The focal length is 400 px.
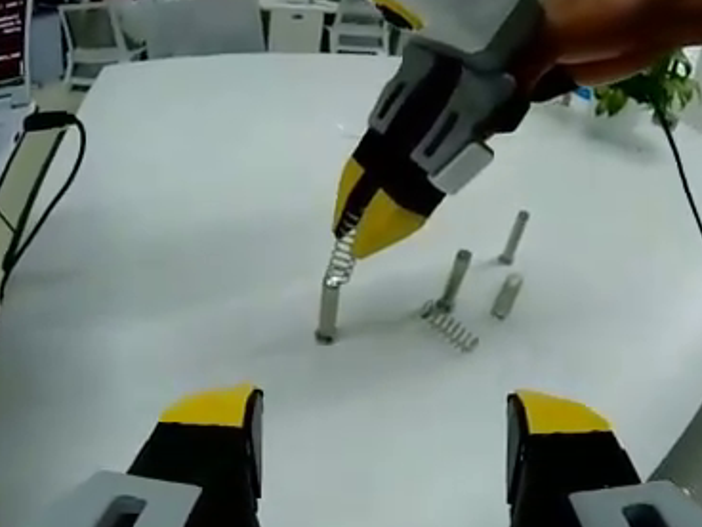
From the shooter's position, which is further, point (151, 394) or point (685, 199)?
point (685, 199)

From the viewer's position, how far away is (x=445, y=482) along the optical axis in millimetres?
217

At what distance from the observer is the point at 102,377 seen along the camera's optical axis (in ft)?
0.780

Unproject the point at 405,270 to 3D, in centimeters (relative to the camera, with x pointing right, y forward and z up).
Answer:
(4.9, 36.8, -0.6)

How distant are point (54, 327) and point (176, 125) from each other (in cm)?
41.0

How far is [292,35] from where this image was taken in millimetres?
2614

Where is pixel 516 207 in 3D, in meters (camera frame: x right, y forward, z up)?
(0.212, 0.486, 0.070)

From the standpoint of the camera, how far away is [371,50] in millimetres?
2884

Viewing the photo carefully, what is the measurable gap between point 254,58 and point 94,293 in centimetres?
89.7

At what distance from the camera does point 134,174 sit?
0.443 metres

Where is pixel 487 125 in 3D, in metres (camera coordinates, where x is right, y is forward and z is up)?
(0.064, 0.175, 0.065)

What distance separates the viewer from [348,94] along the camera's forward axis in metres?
0.778

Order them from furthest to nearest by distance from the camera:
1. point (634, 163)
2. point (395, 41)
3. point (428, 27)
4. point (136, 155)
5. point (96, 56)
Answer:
1. point (395, 41)
2. point (96, 56)
3. point (634, 163)
4. point (136, 155)
5. point (428, 27)

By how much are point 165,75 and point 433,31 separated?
851 millimetres

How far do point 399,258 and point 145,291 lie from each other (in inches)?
9.11

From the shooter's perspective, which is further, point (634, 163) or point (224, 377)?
point (634, 163)

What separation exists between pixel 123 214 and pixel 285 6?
278.3 cm

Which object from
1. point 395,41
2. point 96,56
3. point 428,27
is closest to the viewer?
point 428,27

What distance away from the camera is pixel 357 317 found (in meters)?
0.317

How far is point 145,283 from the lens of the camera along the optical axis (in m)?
0.312

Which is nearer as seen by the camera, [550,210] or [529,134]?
[550,210]

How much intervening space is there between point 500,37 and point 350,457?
0.241 m

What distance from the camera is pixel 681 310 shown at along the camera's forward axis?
1.144 ft
